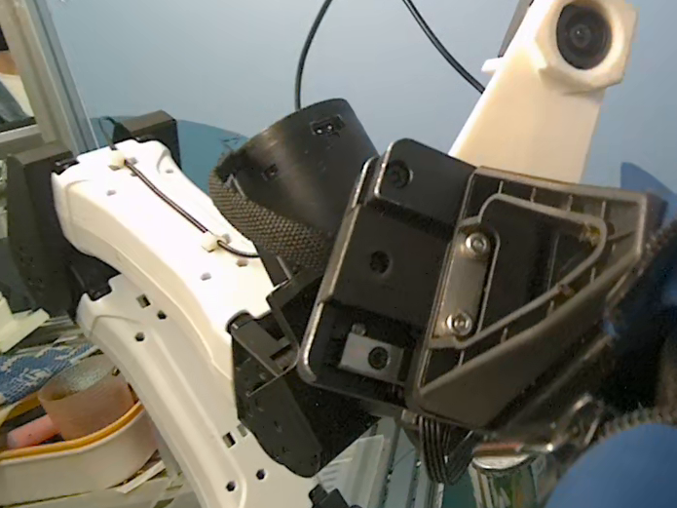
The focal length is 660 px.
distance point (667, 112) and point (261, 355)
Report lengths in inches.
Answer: ~21 inches
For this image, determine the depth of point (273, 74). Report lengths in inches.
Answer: ~29 inches
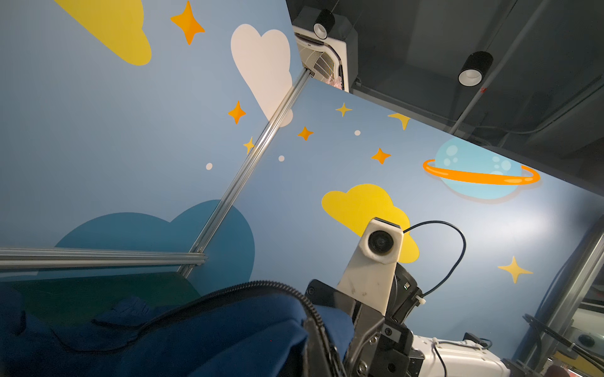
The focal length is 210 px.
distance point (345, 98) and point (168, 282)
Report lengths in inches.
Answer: ~35 inches
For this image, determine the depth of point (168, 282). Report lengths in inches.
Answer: ~28 inches
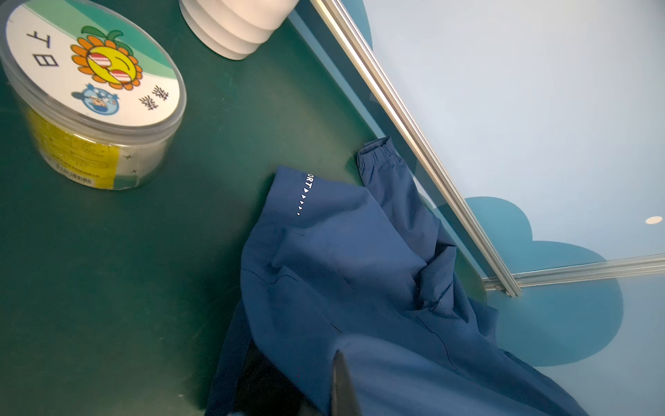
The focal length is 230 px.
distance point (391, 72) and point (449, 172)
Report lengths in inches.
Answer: ~11 inches
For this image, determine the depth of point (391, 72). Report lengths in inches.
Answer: ~19 inches
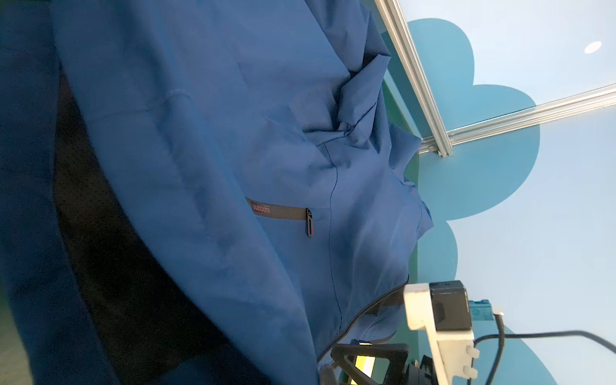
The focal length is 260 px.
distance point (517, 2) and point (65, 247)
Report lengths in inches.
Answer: ~29 inches
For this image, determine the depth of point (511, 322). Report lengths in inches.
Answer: ~24 inches
